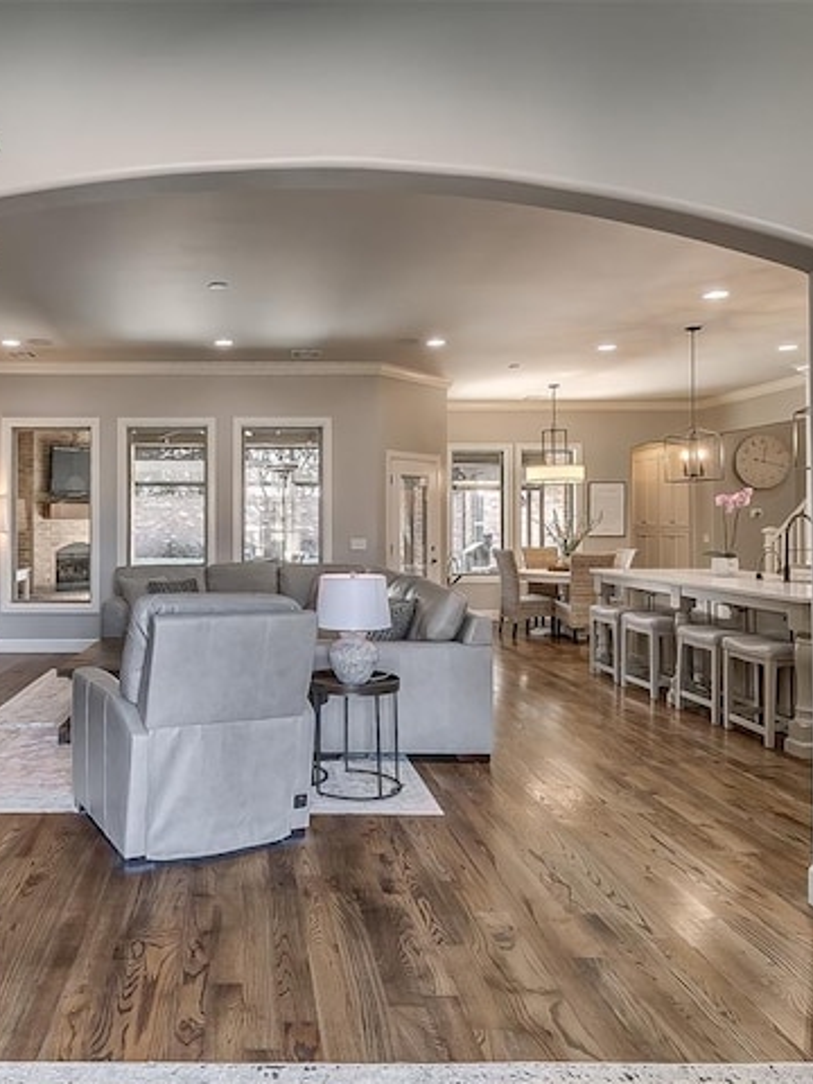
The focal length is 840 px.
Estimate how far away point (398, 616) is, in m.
4.934
